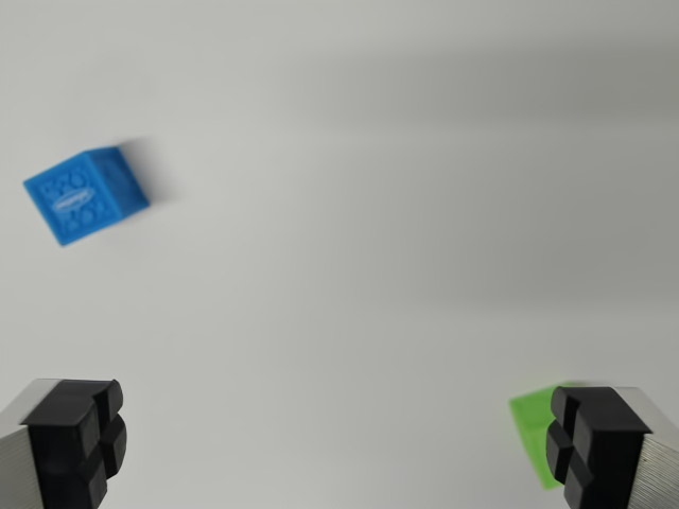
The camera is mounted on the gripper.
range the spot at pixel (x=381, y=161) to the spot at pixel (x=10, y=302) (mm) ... 339
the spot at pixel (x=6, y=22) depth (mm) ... 402
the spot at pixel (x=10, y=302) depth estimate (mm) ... 464
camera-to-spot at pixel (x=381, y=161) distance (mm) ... 420
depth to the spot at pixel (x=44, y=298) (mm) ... 462
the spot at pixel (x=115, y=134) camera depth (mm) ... 422
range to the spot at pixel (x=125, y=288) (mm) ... 456
